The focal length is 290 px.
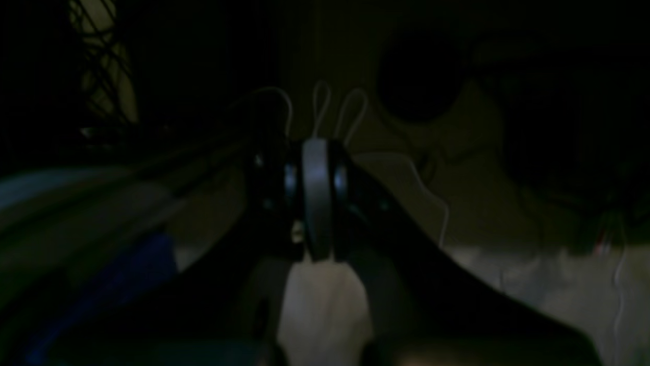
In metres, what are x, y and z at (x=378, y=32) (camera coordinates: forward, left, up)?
(0.366, -0.069, 0.194)

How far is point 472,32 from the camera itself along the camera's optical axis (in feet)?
1.204

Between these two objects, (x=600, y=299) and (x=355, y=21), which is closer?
(x=355, y=21)

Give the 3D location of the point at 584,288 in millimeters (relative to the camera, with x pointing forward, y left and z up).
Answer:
(457, -423, -171)

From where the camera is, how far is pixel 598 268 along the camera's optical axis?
0.450 m

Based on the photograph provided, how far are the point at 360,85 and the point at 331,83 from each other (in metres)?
0.039

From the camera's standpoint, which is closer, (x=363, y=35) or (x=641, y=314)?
(x=363, y=35)

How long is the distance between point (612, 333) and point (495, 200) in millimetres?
338

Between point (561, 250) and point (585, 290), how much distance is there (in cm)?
8.9

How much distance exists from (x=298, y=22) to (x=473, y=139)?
28.3cm

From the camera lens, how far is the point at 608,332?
0.476 m

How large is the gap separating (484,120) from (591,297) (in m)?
0.356

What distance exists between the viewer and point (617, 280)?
0.455m

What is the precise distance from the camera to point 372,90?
384mm

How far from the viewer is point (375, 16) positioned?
362mm

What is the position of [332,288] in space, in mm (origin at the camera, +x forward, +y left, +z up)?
(449, -12, -166)

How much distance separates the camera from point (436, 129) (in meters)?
0.397

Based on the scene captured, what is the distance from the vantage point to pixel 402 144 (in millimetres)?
402

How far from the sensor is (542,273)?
1.478 ft

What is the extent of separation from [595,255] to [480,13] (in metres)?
0.412
